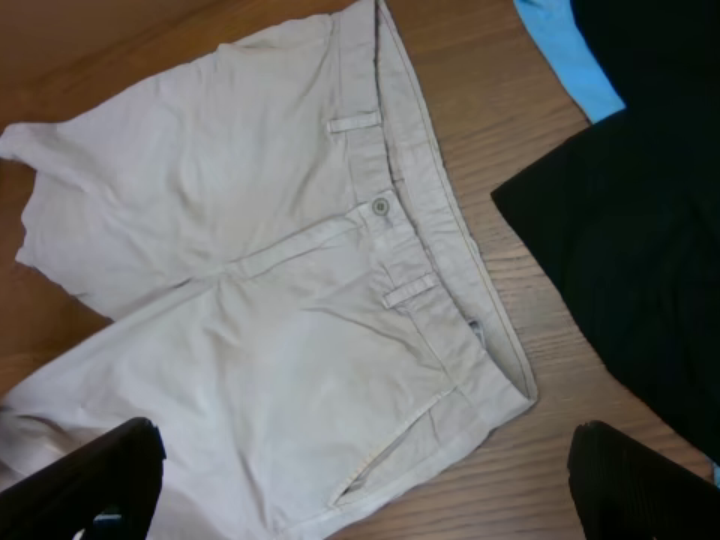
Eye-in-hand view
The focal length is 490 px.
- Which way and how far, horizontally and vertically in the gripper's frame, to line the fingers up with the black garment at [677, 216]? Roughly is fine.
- Right: 0.24 metres, down: 0.05 metres.
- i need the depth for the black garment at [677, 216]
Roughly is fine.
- About 0.37 metres.
